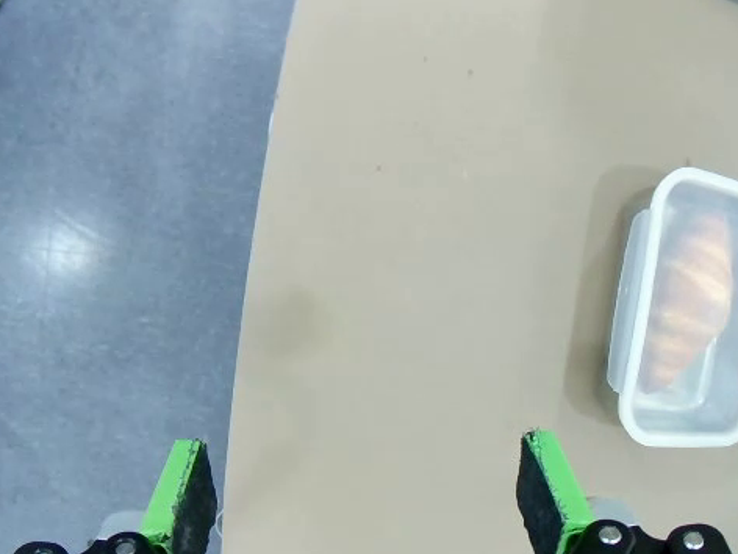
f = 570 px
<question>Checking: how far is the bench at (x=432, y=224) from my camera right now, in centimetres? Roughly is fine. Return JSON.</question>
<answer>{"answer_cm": 38}</answer>
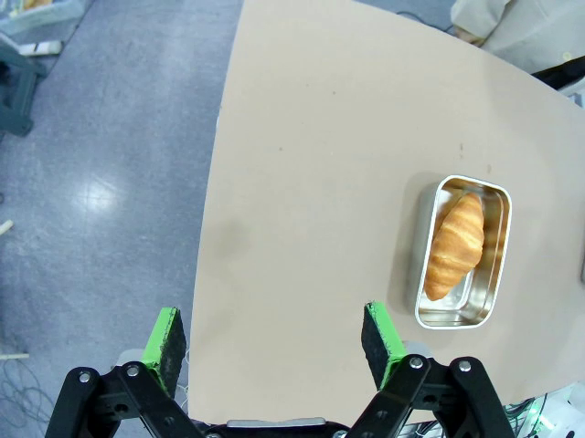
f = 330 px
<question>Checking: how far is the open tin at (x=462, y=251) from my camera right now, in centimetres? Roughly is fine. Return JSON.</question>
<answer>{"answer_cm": 36}</answer>
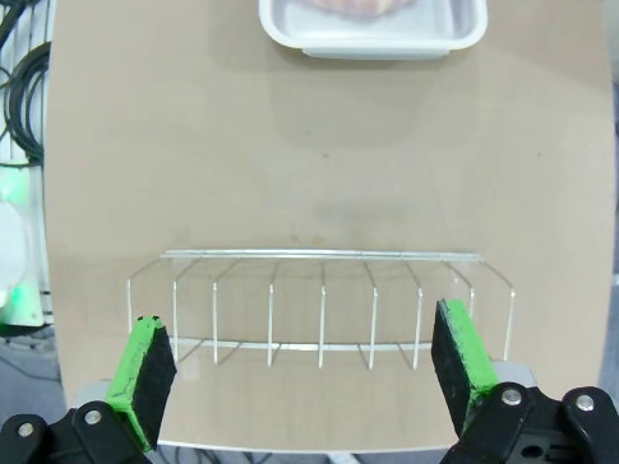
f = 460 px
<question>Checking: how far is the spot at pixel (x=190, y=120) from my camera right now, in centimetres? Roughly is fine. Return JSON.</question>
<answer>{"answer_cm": 43}</answer>
